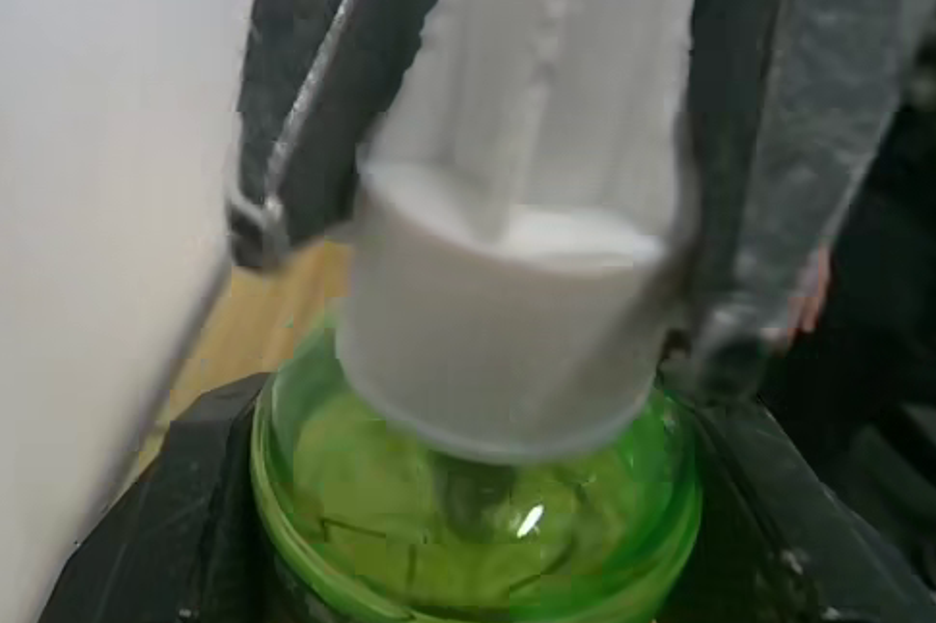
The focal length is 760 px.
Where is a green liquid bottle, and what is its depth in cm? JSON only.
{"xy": [471, 568], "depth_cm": 6.2}
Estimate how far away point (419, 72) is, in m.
0.054
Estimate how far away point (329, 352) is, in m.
0.068
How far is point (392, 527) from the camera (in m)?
0.063
